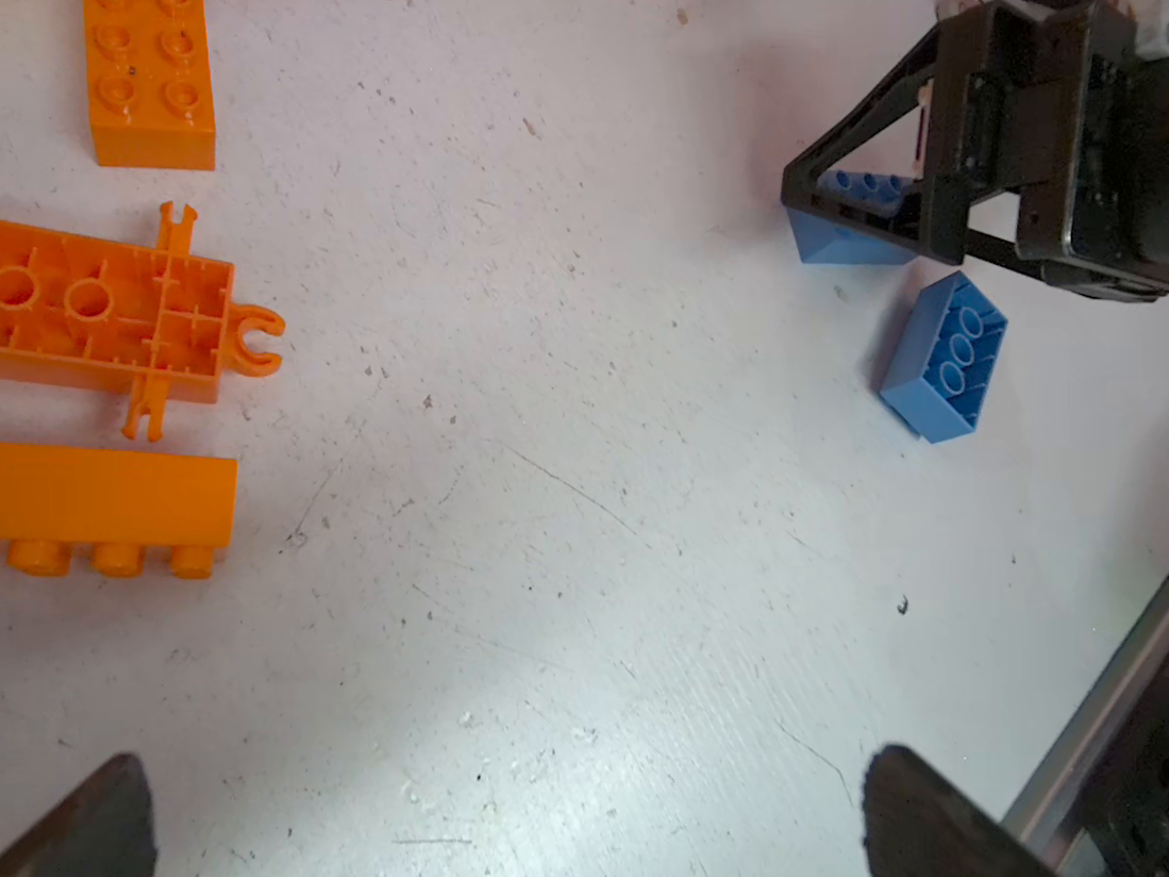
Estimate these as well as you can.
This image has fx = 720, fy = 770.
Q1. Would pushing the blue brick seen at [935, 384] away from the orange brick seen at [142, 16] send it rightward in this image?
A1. Yes

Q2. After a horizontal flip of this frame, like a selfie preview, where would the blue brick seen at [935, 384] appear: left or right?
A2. Left

